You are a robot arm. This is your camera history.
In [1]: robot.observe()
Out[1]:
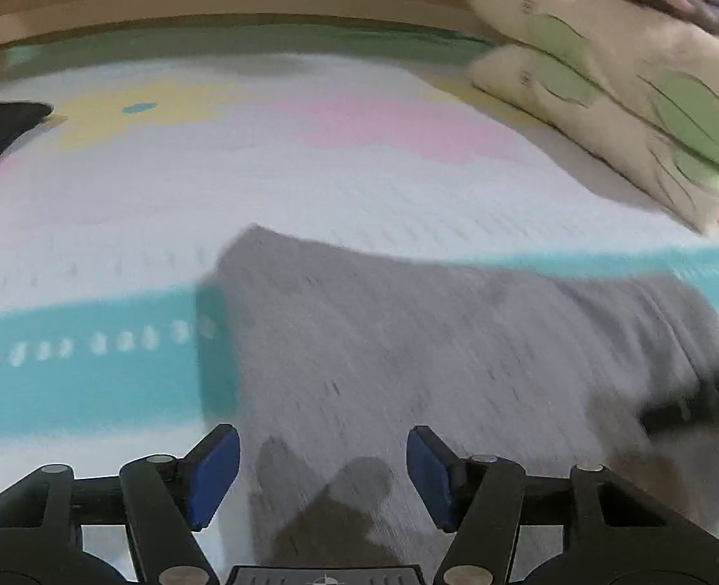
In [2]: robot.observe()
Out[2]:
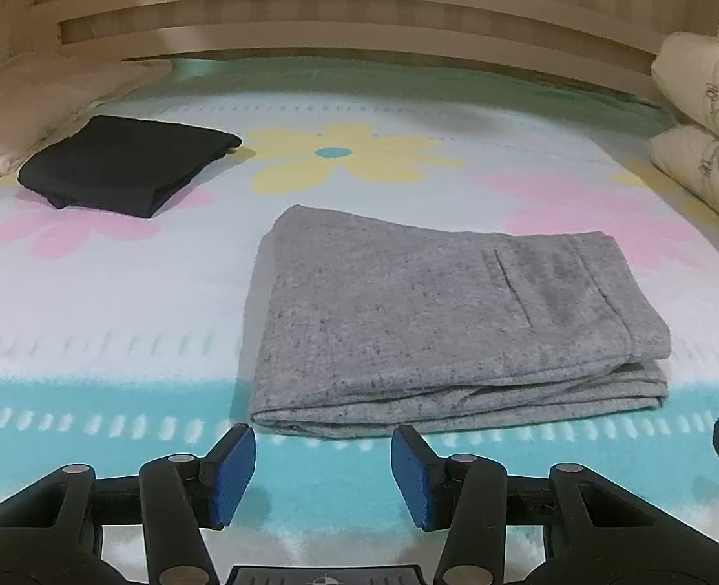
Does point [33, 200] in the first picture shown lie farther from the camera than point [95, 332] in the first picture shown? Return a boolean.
True
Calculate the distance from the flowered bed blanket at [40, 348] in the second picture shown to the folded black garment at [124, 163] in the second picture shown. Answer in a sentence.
The direct distance between the flowered bed blanket at [40, 348] in the second picture shown and the folded black garment at [124, 163] in the second picture shown works out to 298 millimetres.
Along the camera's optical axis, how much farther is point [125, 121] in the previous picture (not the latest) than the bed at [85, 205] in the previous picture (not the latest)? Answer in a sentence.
The front-to-back separation from the bed at [85, 205] in the previous picture (not the latest) back to point [125, 121] in the previous picture (not the latest) is 165 millimetres.
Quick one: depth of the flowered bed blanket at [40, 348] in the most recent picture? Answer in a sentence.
The camera sees the flowered bed blanket at [40, 348] in the most recent picture at a depth of 314 millimetres.
